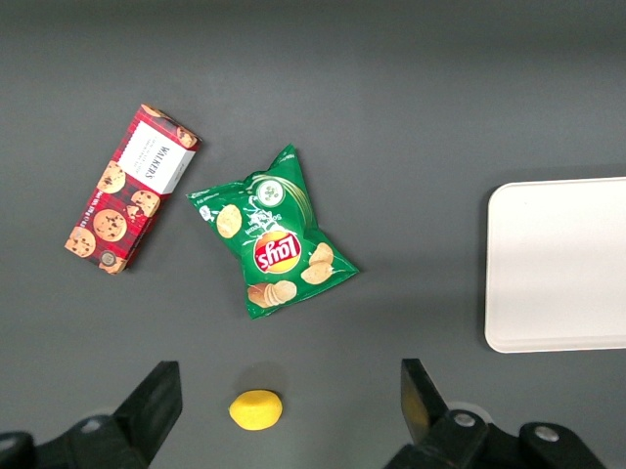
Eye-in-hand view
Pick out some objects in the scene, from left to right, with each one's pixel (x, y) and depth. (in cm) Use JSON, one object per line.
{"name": "red cookie box", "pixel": [155, 150], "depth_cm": 48.3}
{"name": "yellow lemon", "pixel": [253, 409], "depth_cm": 55.7}
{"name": "green chip bag", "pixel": [266, 219], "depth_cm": 49.8}
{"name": "white tray", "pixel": [556, 267], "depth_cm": 55.4}

